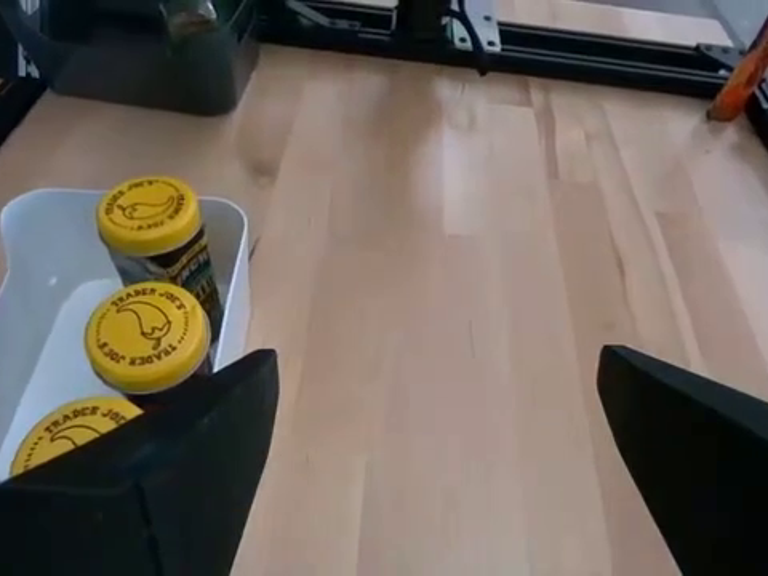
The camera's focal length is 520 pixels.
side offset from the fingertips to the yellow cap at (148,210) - left by 12.6 centimeters
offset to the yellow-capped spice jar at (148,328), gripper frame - left by 10.8 centimeters, down by 3.7 centimeters and forward by 10.1 centimeters
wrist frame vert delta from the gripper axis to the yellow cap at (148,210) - up by 0.1 centimeters
